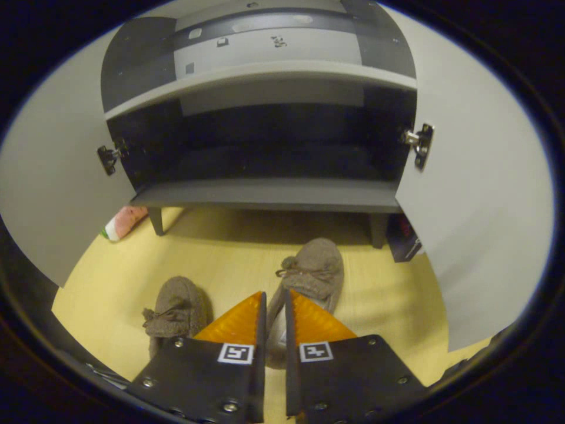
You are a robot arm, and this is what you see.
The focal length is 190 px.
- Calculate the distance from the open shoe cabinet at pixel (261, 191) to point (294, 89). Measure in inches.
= 14.2
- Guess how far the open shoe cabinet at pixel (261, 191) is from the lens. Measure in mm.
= 269
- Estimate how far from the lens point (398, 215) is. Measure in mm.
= 290
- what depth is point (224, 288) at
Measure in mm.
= 264
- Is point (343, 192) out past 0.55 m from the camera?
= no
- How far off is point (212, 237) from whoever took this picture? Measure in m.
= 0.357
